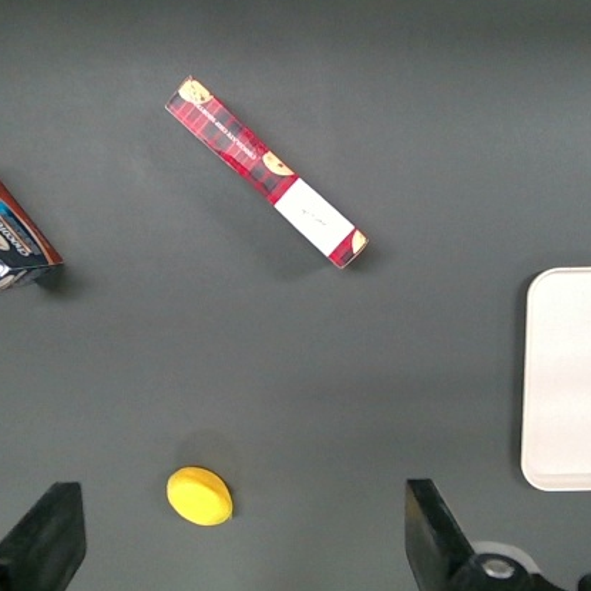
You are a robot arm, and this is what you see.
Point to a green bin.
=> I don't see any green bin in this image.
Find the red cookie box. Give the pixel, then the depth in cm.
=> (x=265, y=173), 52.6 cm
Do you have the yellow disc in sight?
=> yes
